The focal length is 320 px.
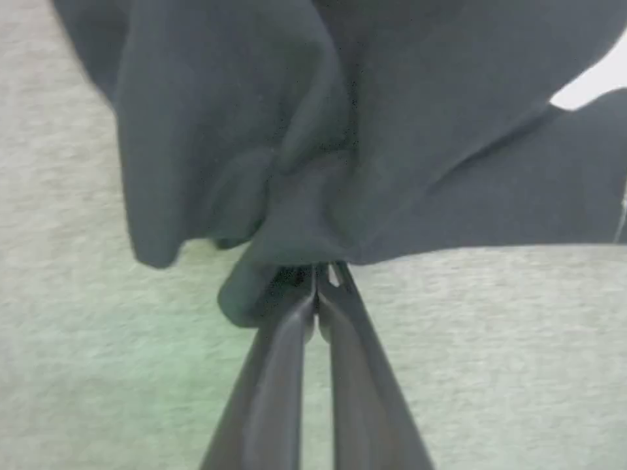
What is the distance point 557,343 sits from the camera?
0.12m

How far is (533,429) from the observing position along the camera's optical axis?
0.12 m

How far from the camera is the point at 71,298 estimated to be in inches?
4.19

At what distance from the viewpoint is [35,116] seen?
3.98 inches

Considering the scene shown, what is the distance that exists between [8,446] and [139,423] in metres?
0.05

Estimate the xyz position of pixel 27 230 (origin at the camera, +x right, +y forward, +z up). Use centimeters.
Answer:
(-9.7, 10.2, 0.1)

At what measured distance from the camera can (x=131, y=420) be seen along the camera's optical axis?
0.359 ft

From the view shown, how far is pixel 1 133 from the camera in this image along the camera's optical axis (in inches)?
3.94

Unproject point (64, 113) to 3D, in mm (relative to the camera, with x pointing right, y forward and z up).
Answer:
(-85, 103, 42)

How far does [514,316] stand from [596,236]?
40mm

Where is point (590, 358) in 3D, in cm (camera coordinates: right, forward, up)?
(10.0, 11.5, -4.5)

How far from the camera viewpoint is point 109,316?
0.11 metres

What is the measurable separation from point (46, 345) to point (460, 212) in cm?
15.0

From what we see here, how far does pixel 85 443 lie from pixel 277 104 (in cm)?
13.8

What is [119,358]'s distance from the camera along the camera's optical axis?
108mm

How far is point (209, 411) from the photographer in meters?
0.11

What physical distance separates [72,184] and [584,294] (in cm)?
18.3

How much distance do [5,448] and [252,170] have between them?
0.14 metres
